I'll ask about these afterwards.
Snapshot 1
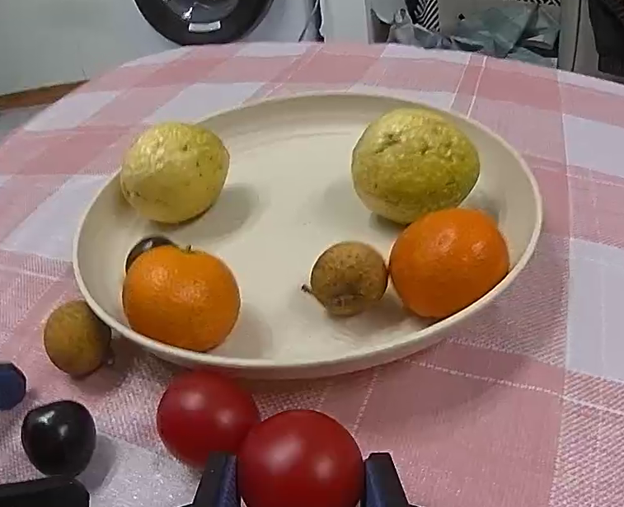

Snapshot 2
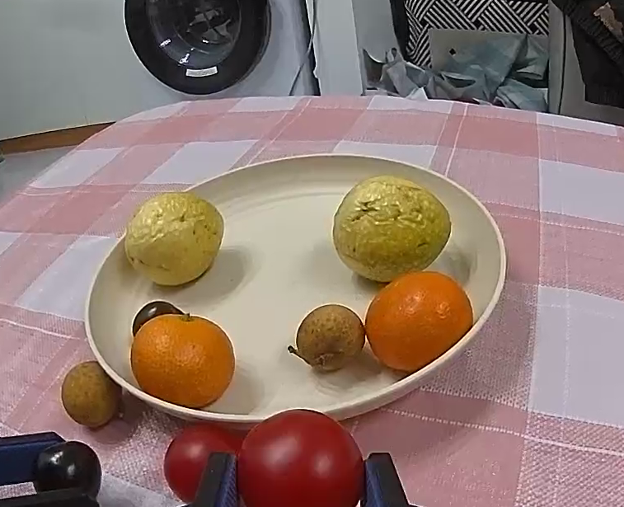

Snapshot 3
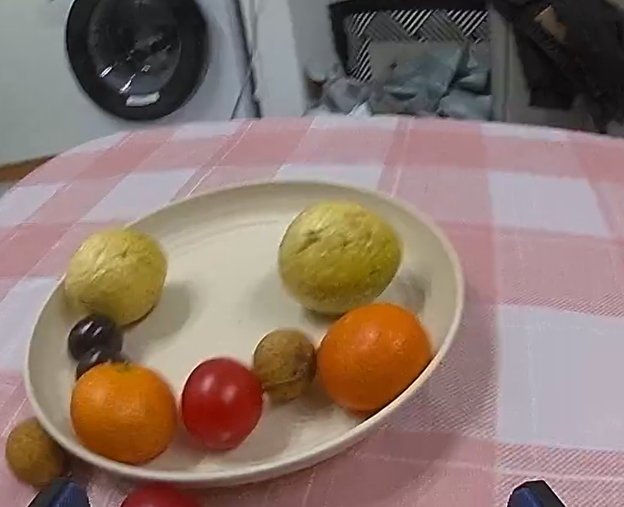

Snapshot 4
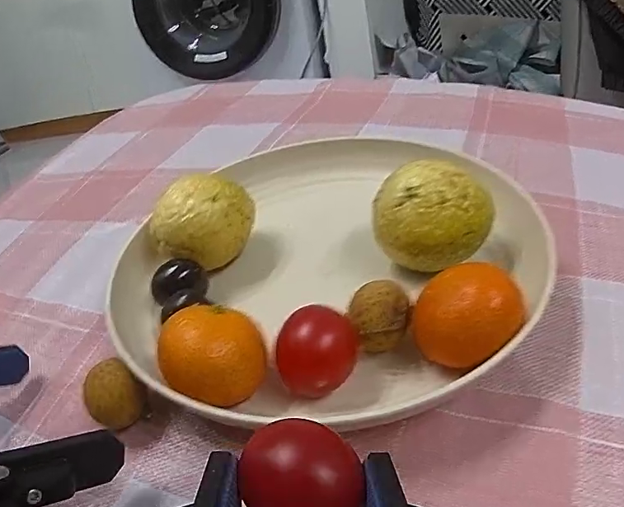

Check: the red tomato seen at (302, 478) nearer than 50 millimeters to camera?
No
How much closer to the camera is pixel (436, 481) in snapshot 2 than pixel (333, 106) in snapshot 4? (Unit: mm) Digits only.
267
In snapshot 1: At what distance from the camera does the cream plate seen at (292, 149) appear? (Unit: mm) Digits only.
282
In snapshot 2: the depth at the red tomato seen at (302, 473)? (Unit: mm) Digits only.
105
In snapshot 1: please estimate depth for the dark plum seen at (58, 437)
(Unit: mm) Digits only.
135
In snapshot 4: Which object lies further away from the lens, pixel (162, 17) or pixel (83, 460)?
pixel (162, 17)
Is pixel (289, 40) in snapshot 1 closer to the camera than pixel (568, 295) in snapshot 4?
No
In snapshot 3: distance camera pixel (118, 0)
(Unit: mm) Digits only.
1276
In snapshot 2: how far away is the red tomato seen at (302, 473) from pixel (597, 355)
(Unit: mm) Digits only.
151
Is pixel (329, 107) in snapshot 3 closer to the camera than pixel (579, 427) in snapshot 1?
No
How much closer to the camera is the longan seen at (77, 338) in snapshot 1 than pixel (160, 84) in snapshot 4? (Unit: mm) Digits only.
1479
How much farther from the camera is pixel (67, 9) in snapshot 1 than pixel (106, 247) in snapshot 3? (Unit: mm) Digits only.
1366
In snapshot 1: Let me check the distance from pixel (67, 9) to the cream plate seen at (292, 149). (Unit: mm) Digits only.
1814
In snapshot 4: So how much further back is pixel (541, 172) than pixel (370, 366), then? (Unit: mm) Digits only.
107
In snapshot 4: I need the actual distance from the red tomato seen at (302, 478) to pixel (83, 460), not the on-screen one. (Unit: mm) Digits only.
83
